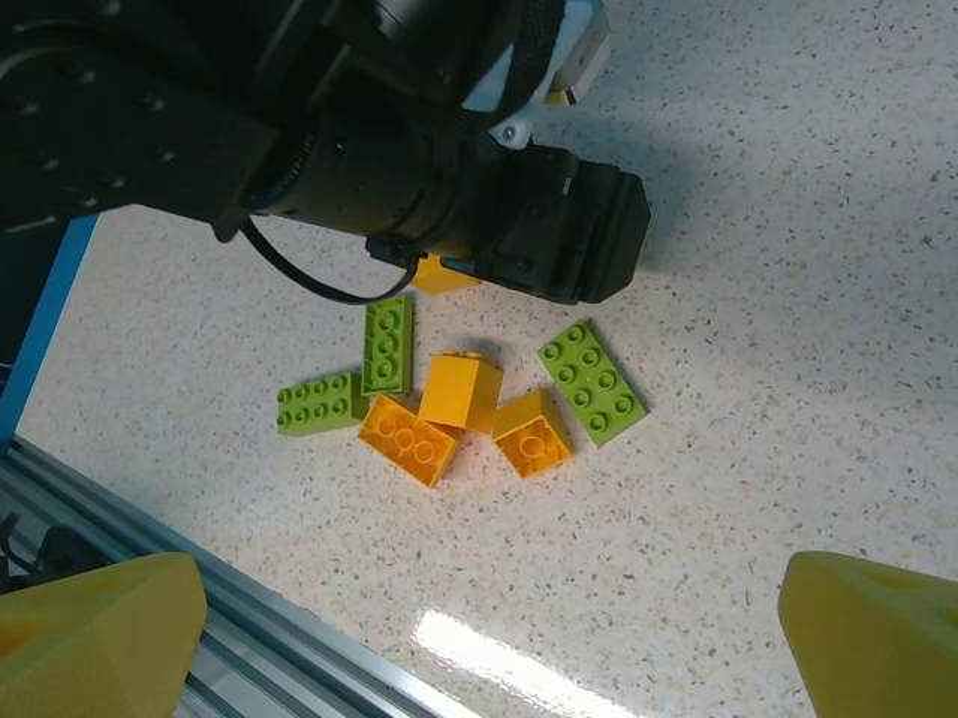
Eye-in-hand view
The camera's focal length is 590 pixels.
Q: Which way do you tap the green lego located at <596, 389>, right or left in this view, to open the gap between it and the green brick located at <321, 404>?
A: Right.
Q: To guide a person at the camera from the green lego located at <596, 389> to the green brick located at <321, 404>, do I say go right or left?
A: Left.
